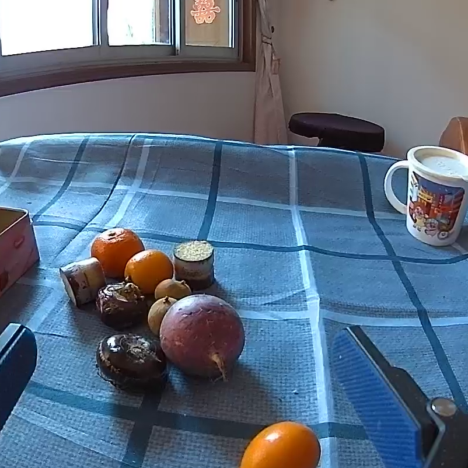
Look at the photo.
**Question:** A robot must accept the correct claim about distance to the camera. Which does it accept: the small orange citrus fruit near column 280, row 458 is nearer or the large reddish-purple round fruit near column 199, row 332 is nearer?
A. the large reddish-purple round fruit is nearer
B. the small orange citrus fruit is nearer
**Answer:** B

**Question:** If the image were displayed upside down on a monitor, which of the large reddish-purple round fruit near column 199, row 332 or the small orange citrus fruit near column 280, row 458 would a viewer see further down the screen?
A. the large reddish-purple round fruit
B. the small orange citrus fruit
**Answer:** A

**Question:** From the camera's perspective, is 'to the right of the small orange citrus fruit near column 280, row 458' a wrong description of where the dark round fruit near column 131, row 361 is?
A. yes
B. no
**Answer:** A

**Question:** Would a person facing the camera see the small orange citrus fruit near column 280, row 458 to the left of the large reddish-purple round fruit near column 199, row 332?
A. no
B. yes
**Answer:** B

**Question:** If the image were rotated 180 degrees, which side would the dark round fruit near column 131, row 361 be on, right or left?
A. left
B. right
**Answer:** B

